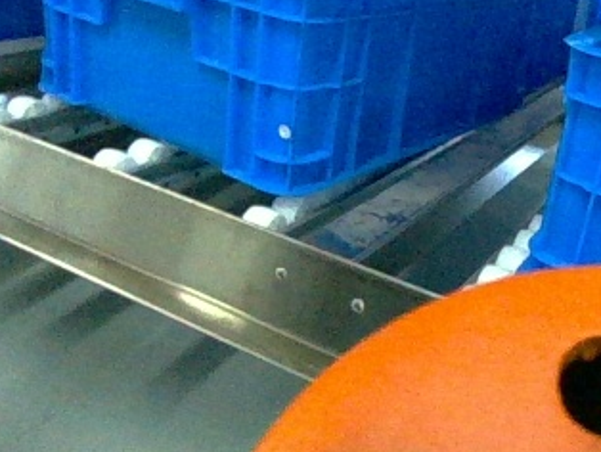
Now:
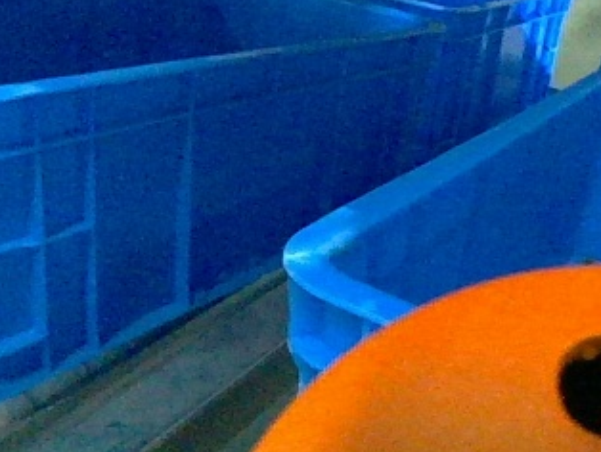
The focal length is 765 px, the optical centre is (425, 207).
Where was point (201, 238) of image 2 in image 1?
[409, 106]
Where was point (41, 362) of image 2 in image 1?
[326, 174]
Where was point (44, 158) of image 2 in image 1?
[348, 27]
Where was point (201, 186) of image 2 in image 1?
[414, 67]
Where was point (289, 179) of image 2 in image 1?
[457, 73]
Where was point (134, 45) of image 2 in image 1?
out of view
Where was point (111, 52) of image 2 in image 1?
out of view
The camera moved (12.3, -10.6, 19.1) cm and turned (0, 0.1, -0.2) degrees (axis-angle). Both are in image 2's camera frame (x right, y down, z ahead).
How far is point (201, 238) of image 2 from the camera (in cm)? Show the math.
Same point in image 1: (409, 106)
Lens distortion: small
With the camera's turn undone = (409, 106) rotated by (0, -0.1, 0.2) degrees = (408, 106)
Disparity in x = 408 - 201 = 207 px
Pixels from centre = 408 - 425 = -17 px
Depth = (focal length · move right - pixels from centre · move ahead) / disparity = (765 · 12.3 - (-17) · 19.1) / 207 = (9409.5 - (-324.7)) / 207 = 9734.2 / 207 = 47.0 cm
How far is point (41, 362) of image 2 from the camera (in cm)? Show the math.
Same point in image 1: (326, 174)
Lens distortion: small
With the camera's turn undone = (326, 174) rotated by (0, -0.1, 0.2) degrees = (325, 174)
Disparity in x = 325 - 41 = 284 px
Pixels from centre = 325 - 425 = -100 px
Depth = (focal length · move right - pixels from centre · move ahead) / disparity = (765 · 12.3 - (-100) · 19.1) / 284 = (9409.5 - (-1910)) / 284 = 11319.5 / 284 = 39.9 cm
